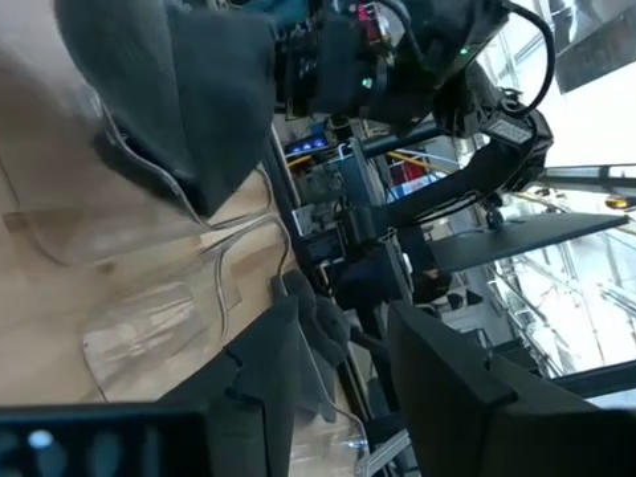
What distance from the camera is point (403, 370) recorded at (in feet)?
0.31

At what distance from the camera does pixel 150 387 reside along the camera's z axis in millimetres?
306

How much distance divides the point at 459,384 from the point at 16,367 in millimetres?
231

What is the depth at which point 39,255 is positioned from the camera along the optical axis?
246 mm

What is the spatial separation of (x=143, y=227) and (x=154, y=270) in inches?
1.49

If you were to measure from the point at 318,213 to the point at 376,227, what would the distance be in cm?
12.7

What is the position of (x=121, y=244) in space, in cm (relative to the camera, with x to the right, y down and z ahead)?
(-15.0, 0.4, 32.3)

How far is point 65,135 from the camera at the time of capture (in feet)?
0.97

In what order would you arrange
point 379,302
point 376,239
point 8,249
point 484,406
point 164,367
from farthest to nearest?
point 379,302
point 376,239
point 164,367
point 8,249
point 484,406

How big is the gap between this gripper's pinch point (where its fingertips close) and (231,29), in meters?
0.25

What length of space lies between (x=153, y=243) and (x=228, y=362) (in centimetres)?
32.1

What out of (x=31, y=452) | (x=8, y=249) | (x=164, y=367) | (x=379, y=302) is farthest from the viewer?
(x=379, y=302)

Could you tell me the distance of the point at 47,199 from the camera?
263 mm

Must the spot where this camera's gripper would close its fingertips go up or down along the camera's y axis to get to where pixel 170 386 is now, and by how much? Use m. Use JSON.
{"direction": "down", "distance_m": 0.094}

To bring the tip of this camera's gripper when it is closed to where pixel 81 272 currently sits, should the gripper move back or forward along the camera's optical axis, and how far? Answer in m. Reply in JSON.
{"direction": "forward", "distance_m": 0.165}

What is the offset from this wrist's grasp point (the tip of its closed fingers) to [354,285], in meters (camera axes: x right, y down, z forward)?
(0.093, 0.111, 1.092)

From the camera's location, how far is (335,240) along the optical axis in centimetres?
79.2

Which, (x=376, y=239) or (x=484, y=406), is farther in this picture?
(x=376, y=239)

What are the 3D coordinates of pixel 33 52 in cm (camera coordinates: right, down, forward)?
(-19.5, -12.8, 28.8)

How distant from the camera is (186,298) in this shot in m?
0.39

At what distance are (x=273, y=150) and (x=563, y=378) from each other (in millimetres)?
664

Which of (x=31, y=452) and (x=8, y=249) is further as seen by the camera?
(x=8, y=249)

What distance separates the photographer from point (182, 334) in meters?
0.36

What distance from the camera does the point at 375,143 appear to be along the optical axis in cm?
117.4

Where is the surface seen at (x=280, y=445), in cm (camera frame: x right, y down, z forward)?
(-0.7, 3.8, 7.8)

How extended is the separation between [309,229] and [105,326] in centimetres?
54.5

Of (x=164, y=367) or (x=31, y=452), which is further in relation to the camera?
(x=164, y=367)
